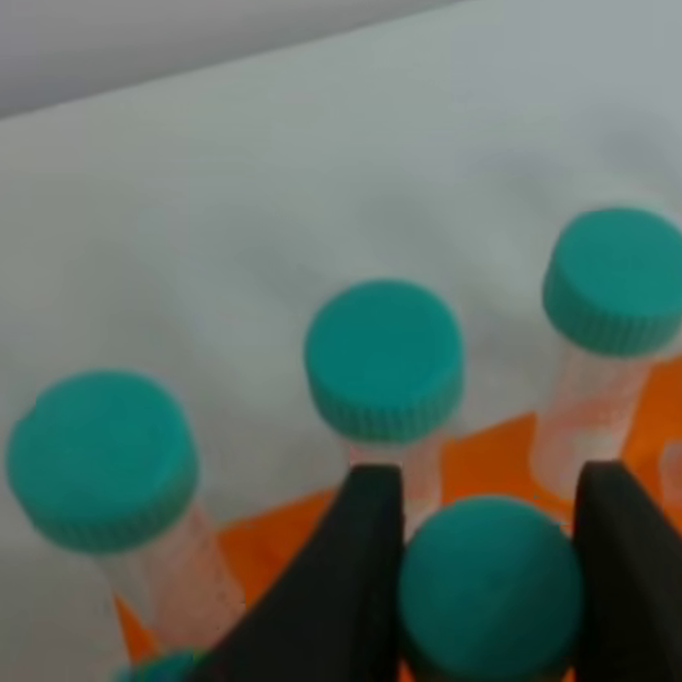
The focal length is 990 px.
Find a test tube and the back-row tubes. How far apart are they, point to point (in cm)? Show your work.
Test tube: pixel (491, 587), depth ≈ 10.0 cm
Back-row tubes: pixel (620, 278), depth ≈ 14.2 cm
Difference across the image ≈ 3.7 cm
Depth difference = 14.2 − 10.0 = 4.2 cm
Straight-line distance = √(difference across the image² + depth difference²) = √(3.7² + 4.2²) = 5.6 cm
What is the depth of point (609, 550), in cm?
9.3
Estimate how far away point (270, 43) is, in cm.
37.4
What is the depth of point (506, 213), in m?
0.32
